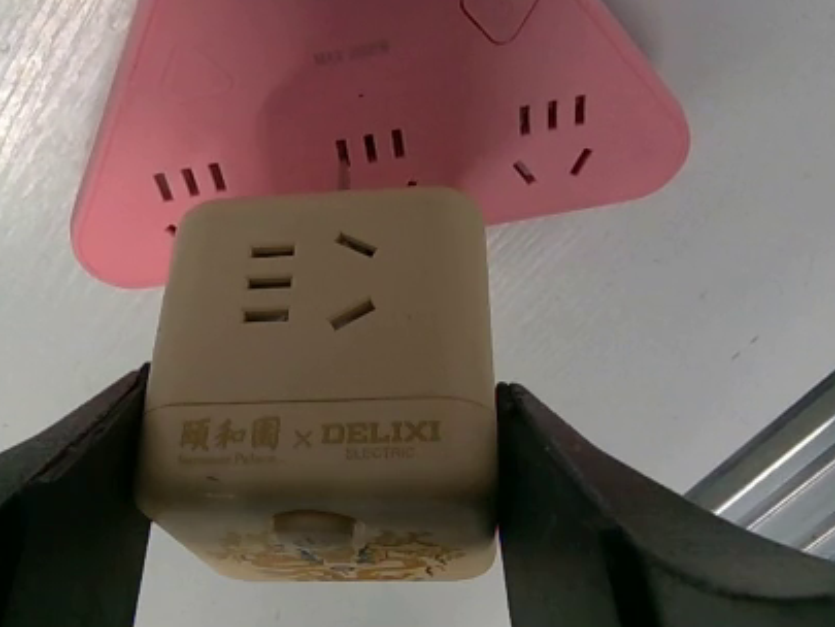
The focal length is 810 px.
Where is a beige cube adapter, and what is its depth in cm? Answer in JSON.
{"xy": [318, 438], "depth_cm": 11.7}
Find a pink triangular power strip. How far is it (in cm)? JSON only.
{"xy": [392, 27], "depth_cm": 16.6}
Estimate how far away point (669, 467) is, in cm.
28.7
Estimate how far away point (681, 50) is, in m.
0.21
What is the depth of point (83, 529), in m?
0.10
